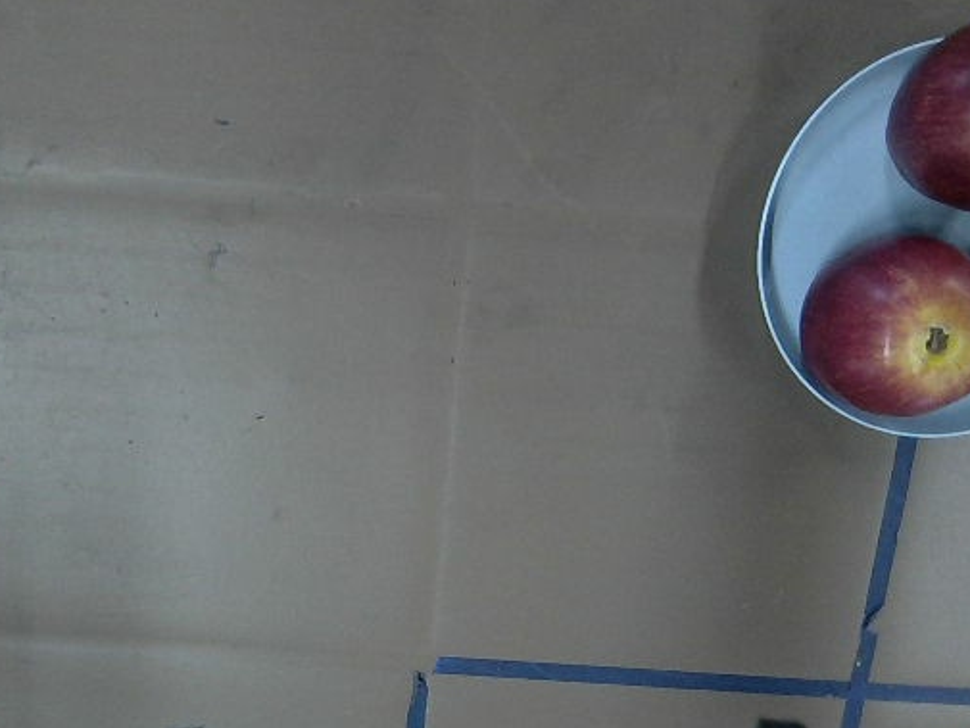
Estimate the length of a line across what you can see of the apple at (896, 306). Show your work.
Actual size ≈ 7.6 cm
Opposite edges: (880, 241), (923, 412)
Size in pixels = √((923 − 880)² + (412 − 241)²) = 176 px
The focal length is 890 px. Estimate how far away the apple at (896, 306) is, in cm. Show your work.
Distance = focal length × actual size / size in pixels = 890 × 7.6 / 176 = 38.4 cm
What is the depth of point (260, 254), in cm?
42.9
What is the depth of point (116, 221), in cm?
42.5
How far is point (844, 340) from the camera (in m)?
0.387
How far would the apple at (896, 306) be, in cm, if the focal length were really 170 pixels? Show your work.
Distance = focal length × actual size / size in pixels = 170 × 7.6 / 176 = 7.3 cm
